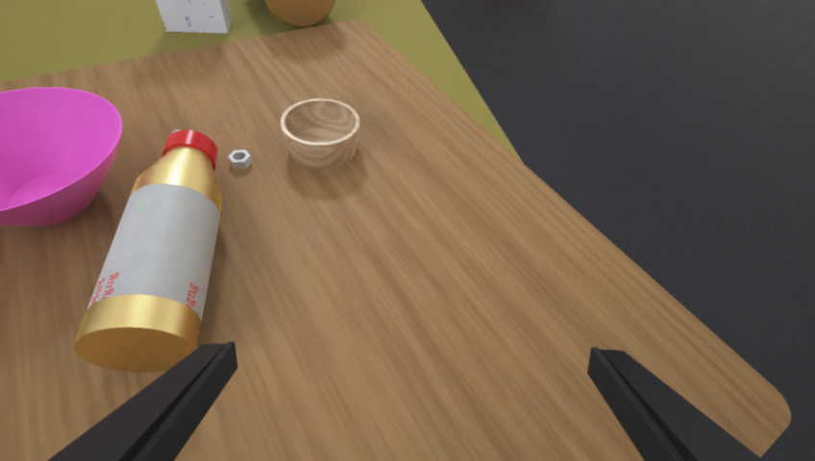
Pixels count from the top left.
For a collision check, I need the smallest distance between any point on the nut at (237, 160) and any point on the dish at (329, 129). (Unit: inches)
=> 1.0
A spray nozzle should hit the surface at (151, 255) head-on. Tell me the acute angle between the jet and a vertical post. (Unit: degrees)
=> 14
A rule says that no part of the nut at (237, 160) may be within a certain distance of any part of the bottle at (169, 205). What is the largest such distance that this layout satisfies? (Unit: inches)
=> 0.5
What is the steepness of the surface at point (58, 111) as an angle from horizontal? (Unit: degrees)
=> 55
